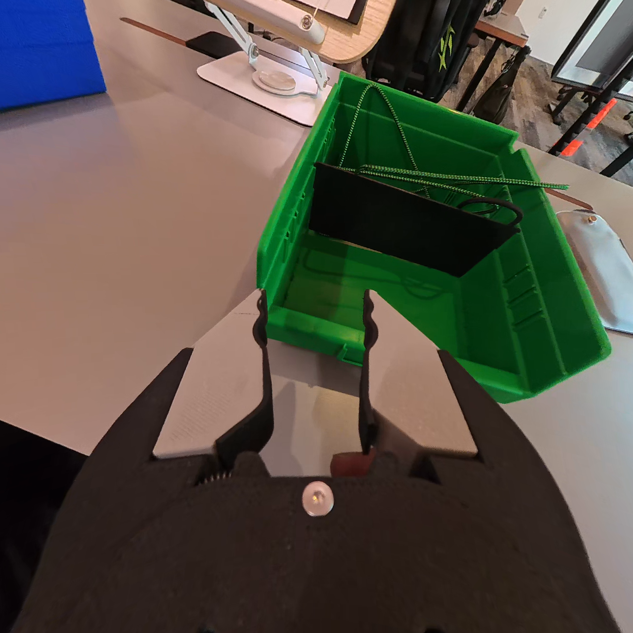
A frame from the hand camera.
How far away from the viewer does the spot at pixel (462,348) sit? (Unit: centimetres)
26.0 cm
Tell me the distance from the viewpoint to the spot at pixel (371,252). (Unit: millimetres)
300 mm
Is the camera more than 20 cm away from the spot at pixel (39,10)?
yes
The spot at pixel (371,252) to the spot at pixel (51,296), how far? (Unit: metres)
0.291 m
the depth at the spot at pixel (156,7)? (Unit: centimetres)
53.4 cm
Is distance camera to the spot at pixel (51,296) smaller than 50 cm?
yes
